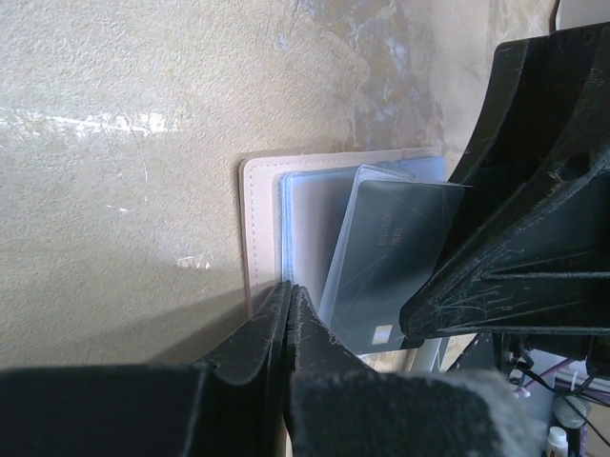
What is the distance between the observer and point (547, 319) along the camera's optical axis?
0.138 metres

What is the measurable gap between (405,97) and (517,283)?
0.123 meters

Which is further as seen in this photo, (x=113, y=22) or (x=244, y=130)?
(x=244, y=130)

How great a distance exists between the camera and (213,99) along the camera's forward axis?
123 mm

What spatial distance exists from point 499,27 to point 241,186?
300 millimetres

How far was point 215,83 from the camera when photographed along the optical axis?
123 millimetres

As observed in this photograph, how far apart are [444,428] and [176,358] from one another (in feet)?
0.205

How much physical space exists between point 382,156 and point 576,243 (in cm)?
9.7

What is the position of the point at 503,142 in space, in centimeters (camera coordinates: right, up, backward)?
(7.8, 3.6, -15.0)

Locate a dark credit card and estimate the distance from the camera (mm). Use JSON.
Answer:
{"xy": [391, 267], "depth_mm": 156}

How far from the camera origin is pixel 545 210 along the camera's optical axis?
118 millimetres

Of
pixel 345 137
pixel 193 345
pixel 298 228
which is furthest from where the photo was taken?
pixel 345 137

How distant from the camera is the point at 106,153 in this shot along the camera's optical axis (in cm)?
10.1

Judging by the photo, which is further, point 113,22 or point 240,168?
point 240,168

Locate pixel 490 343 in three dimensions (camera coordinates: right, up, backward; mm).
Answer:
(184, -114, -378)

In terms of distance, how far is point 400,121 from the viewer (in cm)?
20.9

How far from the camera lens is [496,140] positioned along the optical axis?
150mm

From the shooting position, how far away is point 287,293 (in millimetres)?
136
